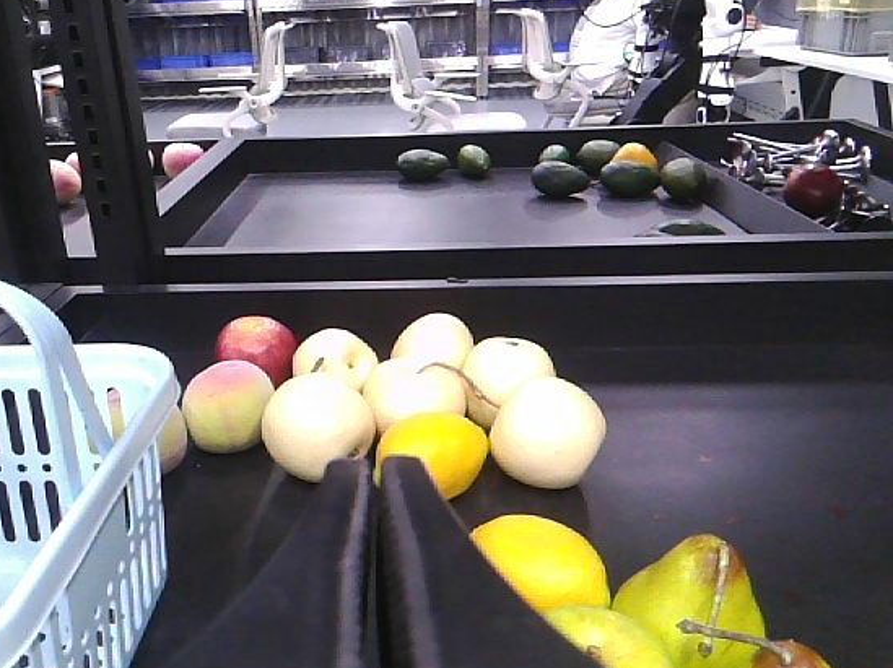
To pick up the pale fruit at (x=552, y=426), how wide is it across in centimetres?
7.2 cm
